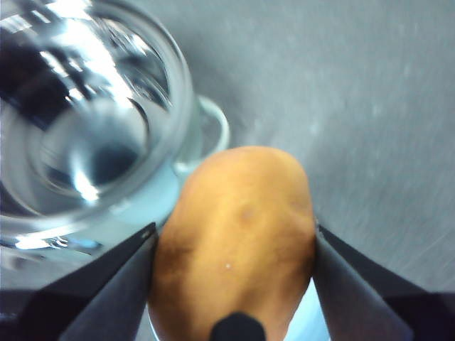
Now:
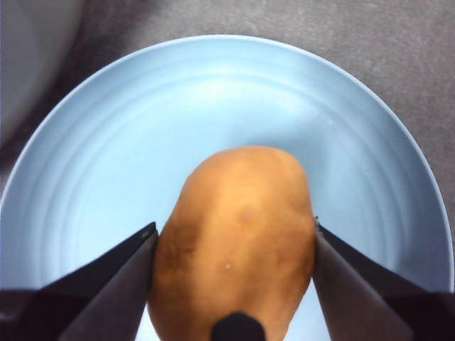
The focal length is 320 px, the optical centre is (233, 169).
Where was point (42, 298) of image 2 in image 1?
on the gripper
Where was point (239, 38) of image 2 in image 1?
hidden
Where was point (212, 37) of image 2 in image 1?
hidden
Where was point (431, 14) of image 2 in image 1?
[355, 184]
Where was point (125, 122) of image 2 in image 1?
hidden
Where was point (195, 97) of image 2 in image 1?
hidden
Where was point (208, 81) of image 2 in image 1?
hidden
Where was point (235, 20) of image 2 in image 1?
hidden
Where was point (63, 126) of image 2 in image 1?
hidden
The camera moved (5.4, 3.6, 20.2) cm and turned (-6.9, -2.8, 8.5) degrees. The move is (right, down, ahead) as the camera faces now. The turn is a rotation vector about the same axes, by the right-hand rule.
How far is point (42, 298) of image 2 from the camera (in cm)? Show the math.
Same point in image 1: it moves with the camera, so can't triangulate
Depth ≈ 6.1 cm
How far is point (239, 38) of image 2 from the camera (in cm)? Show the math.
Same point in image 1: hidden, so can't triangulate
Depth ≈ 15.8 cm
